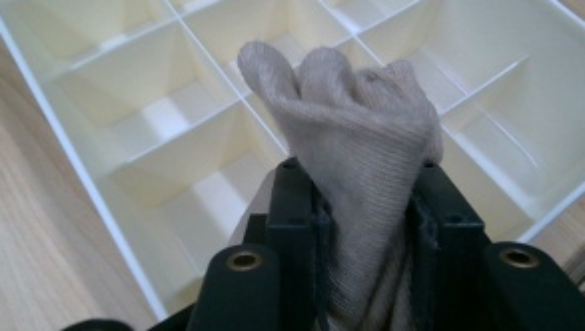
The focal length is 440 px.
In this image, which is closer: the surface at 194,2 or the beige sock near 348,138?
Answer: Should be the beige sock near 348,138.
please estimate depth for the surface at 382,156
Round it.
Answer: 3 inches, roughly.
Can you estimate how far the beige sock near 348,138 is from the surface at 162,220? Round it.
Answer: roughly 6 inches
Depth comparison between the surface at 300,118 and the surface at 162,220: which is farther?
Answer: The surface at 162,220.
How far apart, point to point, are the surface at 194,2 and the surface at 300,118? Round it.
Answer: Around 9 inches, point to point.
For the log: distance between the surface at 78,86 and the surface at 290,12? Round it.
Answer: Estimated: 5 inches.
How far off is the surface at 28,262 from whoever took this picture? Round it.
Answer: It's 8 inches away.
